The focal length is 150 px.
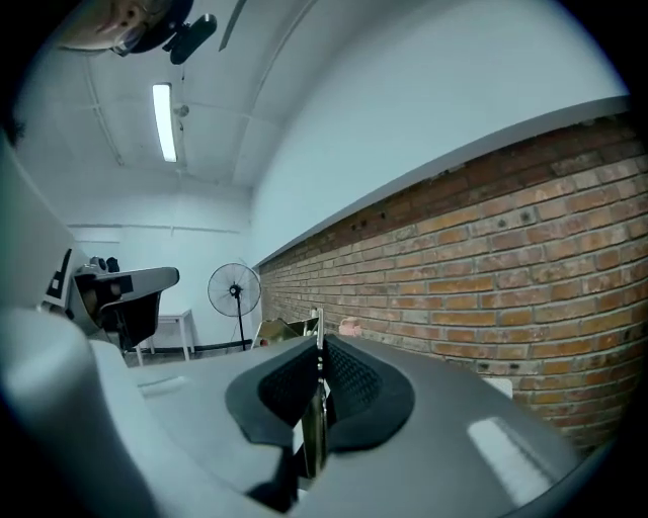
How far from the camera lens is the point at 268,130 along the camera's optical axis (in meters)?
1.72

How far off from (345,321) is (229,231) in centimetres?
300.8

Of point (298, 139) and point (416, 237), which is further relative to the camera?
point (298, 139)

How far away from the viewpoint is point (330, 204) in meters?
0.83

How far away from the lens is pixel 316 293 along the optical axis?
1185 mm

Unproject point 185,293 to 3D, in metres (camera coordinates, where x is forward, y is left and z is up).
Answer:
(2.117, 2.417, -0.609)

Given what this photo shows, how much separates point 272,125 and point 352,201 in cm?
189.8

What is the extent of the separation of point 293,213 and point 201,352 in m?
2.85

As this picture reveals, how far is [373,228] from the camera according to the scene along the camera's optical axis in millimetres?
767

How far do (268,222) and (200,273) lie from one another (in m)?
1.77

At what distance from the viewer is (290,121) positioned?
4.774ft

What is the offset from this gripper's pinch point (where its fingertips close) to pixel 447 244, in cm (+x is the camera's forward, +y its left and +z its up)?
(37.8, -46.5, 10.8)

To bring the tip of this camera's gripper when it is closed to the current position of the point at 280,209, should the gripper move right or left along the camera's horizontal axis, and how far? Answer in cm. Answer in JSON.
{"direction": "left", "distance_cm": 42.9}

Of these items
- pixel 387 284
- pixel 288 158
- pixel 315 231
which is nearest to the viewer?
pixel 387 284

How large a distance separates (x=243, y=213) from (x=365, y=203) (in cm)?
299.6

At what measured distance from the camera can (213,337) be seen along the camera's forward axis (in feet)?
7.38

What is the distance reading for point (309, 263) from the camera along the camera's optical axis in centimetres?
128.8

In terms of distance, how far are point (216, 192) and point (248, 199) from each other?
701 millimetres

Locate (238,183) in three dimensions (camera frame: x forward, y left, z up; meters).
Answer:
(2.801, 1.804, 1.590)

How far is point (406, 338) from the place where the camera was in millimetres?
590

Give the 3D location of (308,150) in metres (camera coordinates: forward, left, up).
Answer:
(1.060, 0.126, 0.858)

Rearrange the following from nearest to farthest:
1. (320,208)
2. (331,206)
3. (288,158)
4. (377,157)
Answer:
1. (377,157)
2. (331,206)
3. (320,208)
4. (288,158)

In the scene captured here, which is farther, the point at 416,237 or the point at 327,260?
the point at 327,260

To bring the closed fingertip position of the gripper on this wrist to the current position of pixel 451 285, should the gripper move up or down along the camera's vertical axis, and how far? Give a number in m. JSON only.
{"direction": "down", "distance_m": 0.045}

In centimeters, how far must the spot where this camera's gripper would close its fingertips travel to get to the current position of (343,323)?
55.6

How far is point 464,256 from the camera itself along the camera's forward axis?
1.423 feet

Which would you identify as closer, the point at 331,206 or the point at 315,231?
the point at 331,206
